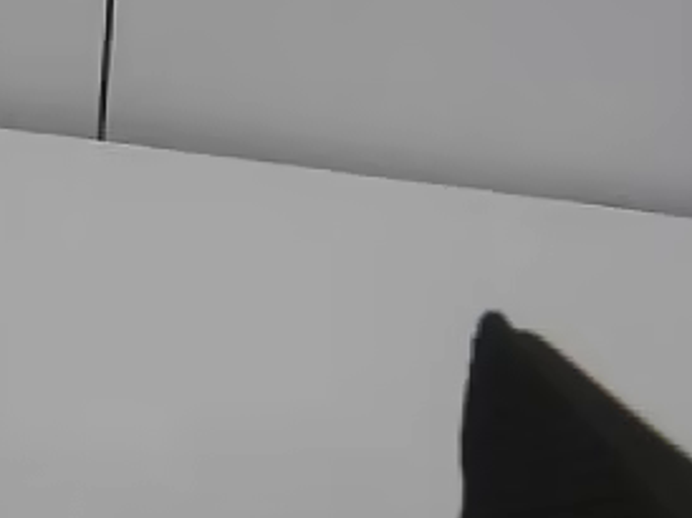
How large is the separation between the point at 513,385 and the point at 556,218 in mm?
595

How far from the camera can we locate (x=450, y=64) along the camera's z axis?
684 millimetres

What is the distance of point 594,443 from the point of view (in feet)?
0.330

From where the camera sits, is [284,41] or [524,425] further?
[284,41]

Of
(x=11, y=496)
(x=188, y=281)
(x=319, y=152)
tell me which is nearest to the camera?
(x=11, y=496)

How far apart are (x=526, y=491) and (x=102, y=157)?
0.587 metres

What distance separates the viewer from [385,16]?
0.668m

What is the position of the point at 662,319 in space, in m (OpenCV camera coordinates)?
(0.151, 0.028, 0.632)

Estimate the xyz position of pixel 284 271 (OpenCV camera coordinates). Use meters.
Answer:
(-0.030, 0.006, 0.610)

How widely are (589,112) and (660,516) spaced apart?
0.628 m

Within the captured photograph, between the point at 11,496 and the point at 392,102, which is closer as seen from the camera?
the point at 11,496

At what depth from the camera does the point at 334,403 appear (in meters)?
0.537

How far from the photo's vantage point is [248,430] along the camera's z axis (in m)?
0.512

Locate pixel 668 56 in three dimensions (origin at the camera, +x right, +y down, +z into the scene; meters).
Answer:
(0.169, -0.108, 0.684)

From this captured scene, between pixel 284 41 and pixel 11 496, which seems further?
pixel 284 41

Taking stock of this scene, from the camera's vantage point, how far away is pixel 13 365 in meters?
0.519

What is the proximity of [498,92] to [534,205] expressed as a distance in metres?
0.066

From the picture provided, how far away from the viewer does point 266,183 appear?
67.8 centimetres

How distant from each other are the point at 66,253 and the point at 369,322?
0.149 m

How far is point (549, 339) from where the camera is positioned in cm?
60.2

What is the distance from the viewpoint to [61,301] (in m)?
0.560

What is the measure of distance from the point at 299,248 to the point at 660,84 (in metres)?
0.220

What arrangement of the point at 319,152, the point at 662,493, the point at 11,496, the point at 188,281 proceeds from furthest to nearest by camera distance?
the point at 319,152 > the point at 188,281 > the point at 11,496 > the point at 662,493
